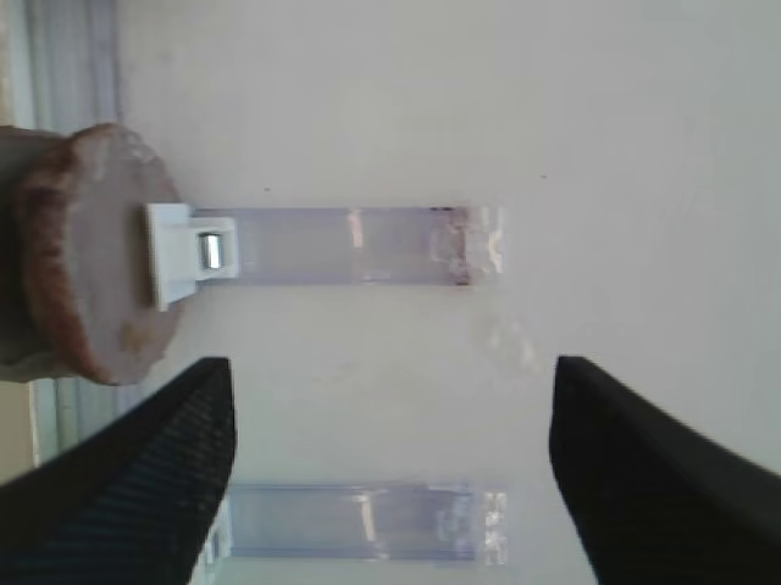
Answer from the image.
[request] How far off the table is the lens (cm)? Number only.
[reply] 25.9
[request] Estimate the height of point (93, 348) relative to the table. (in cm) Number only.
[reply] 8.5
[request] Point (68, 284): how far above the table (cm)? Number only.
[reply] 9.4
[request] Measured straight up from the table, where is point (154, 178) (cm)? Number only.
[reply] 3.6
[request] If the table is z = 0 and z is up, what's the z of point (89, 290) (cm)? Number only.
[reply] 8.4
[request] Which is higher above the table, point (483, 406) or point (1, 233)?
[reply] point (1, 233)
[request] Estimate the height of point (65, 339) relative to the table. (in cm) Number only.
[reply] 9.0
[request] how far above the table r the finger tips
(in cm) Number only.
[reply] 14.0
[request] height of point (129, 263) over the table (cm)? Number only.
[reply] 5.9
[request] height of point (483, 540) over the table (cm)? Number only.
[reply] 0.0
